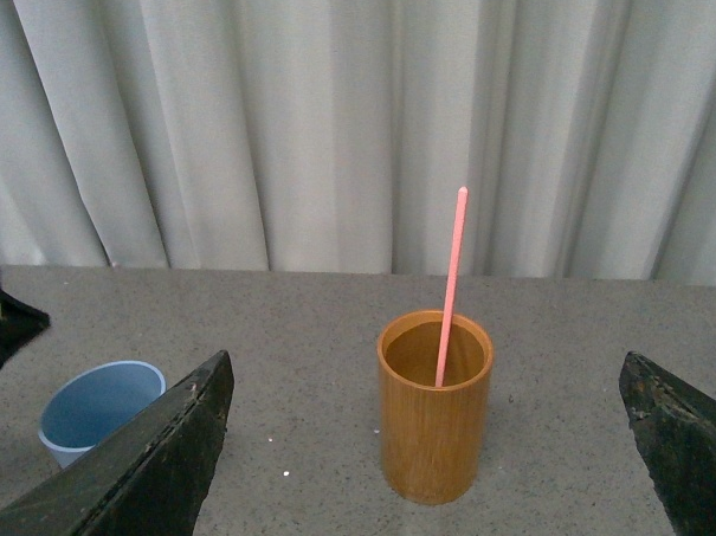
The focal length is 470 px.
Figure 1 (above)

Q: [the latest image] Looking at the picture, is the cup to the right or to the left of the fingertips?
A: left
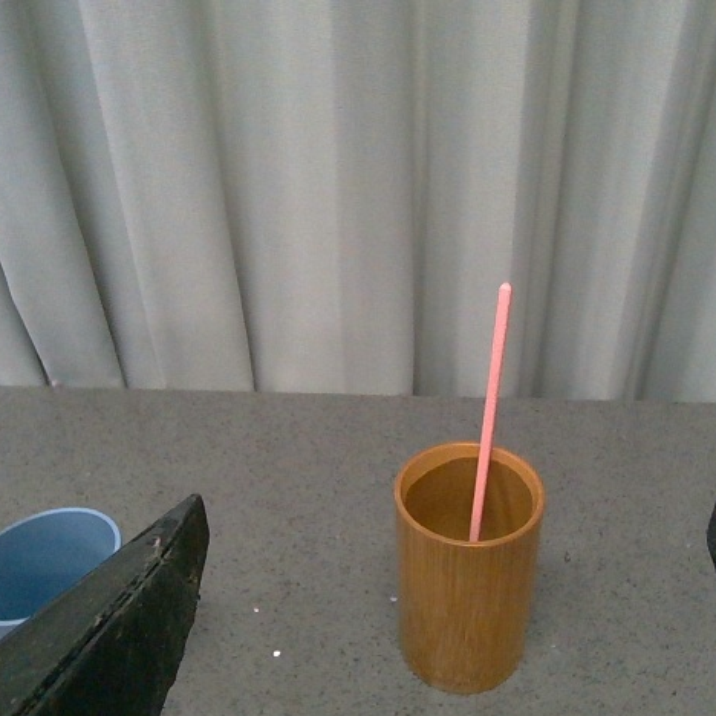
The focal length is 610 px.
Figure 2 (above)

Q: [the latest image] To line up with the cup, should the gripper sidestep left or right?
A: left
